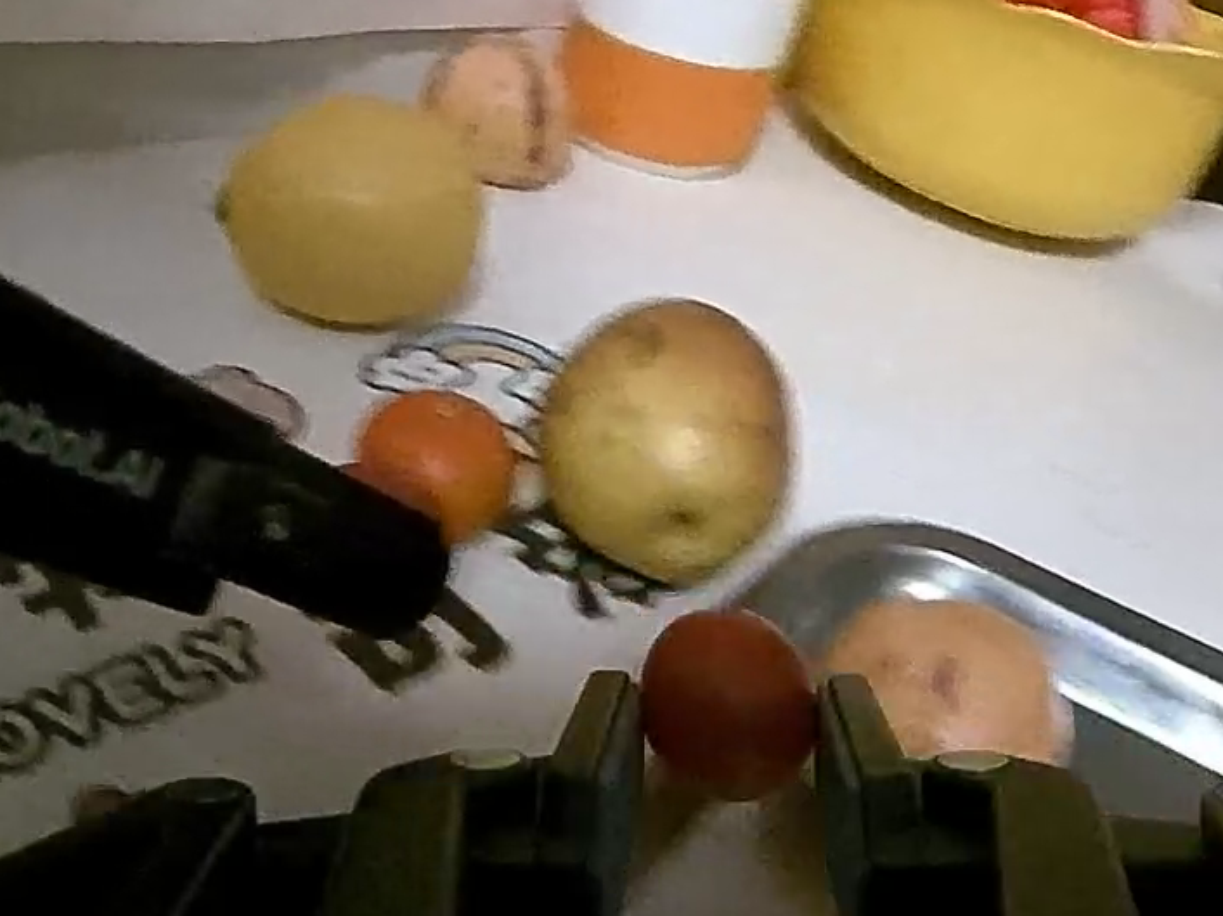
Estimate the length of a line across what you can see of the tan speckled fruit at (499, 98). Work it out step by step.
Actual span ≈ 5.1 cm
Endpoints: (460, 47), (559, 176)
Span in the image = √((559 - 460)² + (176 - 47)²) = 163 px
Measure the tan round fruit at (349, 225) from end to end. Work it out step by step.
Actual span ≈ 5.3 cm
Endpoints: (349, 97), (349, 326)
Span in the image = 326 - 97 = 229 px
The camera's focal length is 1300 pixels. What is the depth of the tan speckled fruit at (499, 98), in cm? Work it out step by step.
Distance = focal length × actual span / span in the image = 1300 × 5.1 / 163 = 40.7 cm
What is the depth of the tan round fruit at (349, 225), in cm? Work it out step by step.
Distance = focal length × actual span / span in the image = 1300 × 5.3 / 229 = 30.1 cm
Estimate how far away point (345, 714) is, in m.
0.205
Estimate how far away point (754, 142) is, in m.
0.459
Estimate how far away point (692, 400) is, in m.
0.235
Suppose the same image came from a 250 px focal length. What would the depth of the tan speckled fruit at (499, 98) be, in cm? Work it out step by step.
Distance = focal length × actual span / span in the image = 250 × 5.1 / 163 = 7.8 cm
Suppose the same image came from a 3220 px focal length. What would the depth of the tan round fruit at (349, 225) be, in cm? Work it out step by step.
Distance = focal length × actual span / span in the image = 3220 × 5.3 / 229 = 74.5 cm
